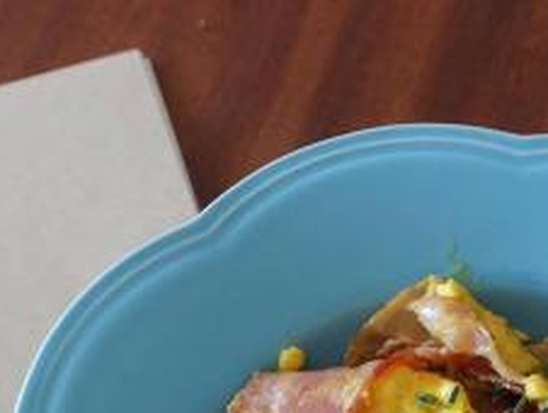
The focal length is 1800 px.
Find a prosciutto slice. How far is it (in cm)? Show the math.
Pixel: (430, 331)
Endpoints: (367, 321), (527, 370)
Apparent size = sqrt((527 - 367)^2 + (370 - 321)^2) = 167 px
Physical size: about 4.2 cm
Depth = focal length * physical size / apparent size = 1800 * 4.2 / 167 = 45.3 cm
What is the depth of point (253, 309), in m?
0.464
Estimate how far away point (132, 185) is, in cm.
53.4
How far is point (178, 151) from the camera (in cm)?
53.3
